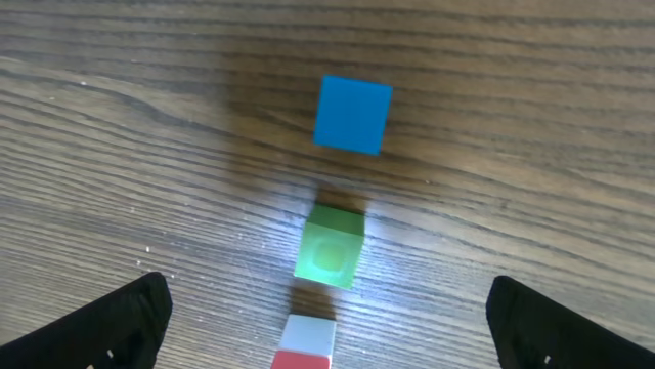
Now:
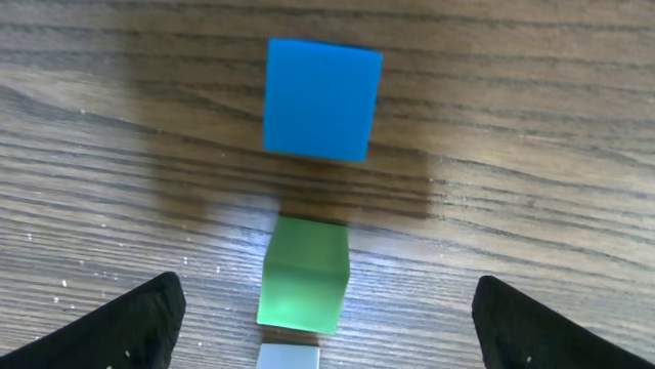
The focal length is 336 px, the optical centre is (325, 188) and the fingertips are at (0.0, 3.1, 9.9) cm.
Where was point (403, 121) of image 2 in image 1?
[407, 138]
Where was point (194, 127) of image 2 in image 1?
[263, 135]
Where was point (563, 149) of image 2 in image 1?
[524, 164]
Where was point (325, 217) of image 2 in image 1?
[349, 207]
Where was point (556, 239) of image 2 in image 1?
[526, 236]
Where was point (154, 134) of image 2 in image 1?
[234, 138]
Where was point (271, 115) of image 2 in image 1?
[321, 122]
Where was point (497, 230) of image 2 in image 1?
[479, 225]
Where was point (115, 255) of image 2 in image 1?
[189, 228]
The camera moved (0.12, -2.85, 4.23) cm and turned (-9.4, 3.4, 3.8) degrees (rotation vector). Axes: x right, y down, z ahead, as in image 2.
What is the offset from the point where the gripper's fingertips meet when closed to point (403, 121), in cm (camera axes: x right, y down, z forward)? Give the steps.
Same point in image 1: (407, 138)
Lens distortion: small
Without the rotation = (407, 138) rotated by (9.4, -3.4, -3.8) degrees = (384, 76)
Parallax in y = 76 - 121 = -45 px
Pixels from centre = 76 - 188 = -112 px
Depth = (focal length × move down - pixels from centre × move ahead) / parallax = (336 × (-2.85) - (-112) × 4.23) / (-45) = (-957.6 - (-473.76)) / (-45) = -483.84 / (-45) = 10.8 cm
Right of the camera = (x - centre x) × depth / focal length = (403 - 325) × 10.8 / 336 = 2.5 cm
Down from the camera = (y - centre y) × depth / focal length = (121 - 188) × 10.8 / 336 = -2.2 cm
Offset = (right, down, depth) - fingertips = (2.5, -2.2, 10.8) - (0.0, 3.1, 9.9) = (2.5, -5.3, 0.9) cm
Between the fingers? no
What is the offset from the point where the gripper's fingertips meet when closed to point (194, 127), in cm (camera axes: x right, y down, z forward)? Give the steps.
Same point in image 1: (263, 135)
Lens distortion: small
Without the rotation = (263, 135) rotated by (9.4, -3.4, -3.8) degrees = (234, 81)
Parallax in y = 81 - 127 = -46 px
Pixels from centre = 81 - 188 = -107 px
Depth = (focal length × move down - pixels from centre × move ahead) / parallax = (336 × (-2.85) - (-107) × 4.23) / (-46) = (-957.6 - (-452.61)) / (-46) = -504.99 / (-46) = 11.0 cm
Right of the camera = (x - centre x) × depth / focal length = (194 - 325) × 11.0 / 336 = -4.3 cm
Down from the camera = (y - centre y) × depth / focal length = (127 - 188) × 11.0 / 336 = -2.0 cm
Offset = (right, down, depth) - fingertips = (-4.3, -2.0, 11.0) - (0.0, 3.1, 9.9) = (-4.3, -5.1, 1.1) cm
Between the fingers? no
